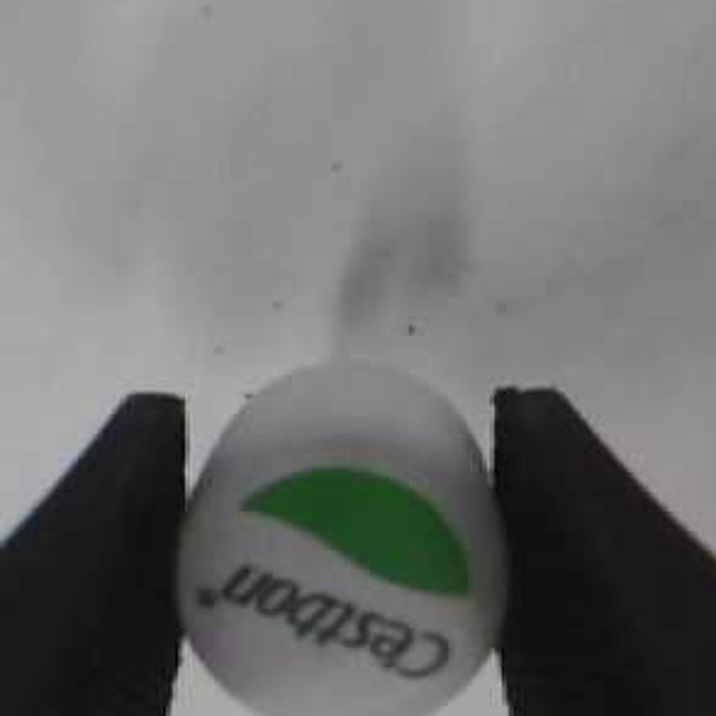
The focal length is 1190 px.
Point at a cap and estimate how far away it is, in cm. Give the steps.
Location: (344, 546)
Endpoints: (179, 547), (502, 547)
Size in the image = 502 − 179 = 323 px
True size ≈ 2.8 cm
Distance = focal length × true size / size in the image = 1190 × 2.8 / 323 = 10.3 cm
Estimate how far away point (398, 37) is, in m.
0.120
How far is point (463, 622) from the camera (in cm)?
10.2
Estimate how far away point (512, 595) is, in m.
0.108
